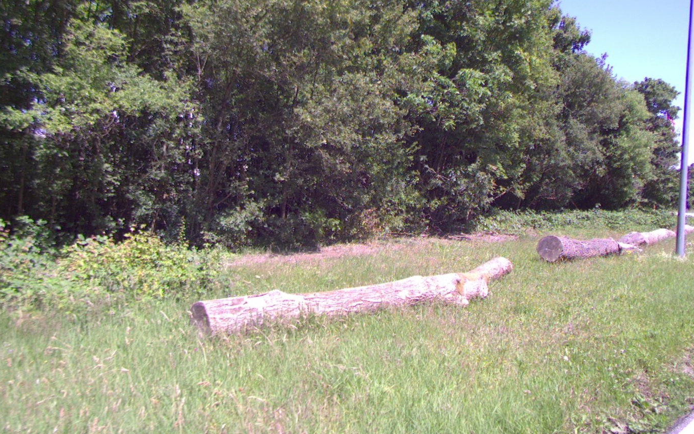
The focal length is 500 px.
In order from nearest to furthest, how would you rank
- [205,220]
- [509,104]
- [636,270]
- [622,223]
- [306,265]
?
[306,265] < [636,270] < [205,220] < [509,104] < [622,223]

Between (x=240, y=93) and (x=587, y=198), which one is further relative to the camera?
(x=587, y=198)

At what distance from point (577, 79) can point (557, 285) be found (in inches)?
704

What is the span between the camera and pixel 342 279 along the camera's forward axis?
7400 mm

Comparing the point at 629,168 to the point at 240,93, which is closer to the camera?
the point at 240,93

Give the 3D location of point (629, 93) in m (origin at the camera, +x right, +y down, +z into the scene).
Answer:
(14.56, -6.18, 26.97)

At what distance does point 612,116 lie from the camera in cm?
2432

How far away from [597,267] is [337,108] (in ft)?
18.5

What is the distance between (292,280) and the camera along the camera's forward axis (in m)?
7.23

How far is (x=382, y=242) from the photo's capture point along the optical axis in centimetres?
1303

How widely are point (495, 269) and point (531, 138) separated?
13.8 meters

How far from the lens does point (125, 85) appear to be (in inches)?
366

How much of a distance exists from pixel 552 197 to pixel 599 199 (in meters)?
4.40

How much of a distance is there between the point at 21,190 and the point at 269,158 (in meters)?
5.91

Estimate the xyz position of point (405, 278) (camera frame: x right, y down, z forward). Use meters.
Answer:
(0.84, 0.86, 7.44)

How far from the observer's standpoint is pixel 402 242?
43.3 ft

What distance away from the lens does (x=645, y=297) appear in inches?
284

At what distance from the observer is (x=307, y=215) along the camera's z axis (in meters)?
11.9

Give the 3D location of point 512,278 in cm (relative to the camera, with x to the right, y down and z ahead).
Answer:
(275, 99, 867)

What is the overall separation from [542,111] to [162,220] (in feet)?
48.5

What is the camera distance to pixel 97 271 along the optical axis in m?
6.35

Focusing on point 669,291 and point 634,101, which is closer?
point 669,291

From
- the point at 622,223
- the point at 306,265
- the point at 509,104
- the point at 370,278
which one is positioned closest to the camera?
the point at 370,278
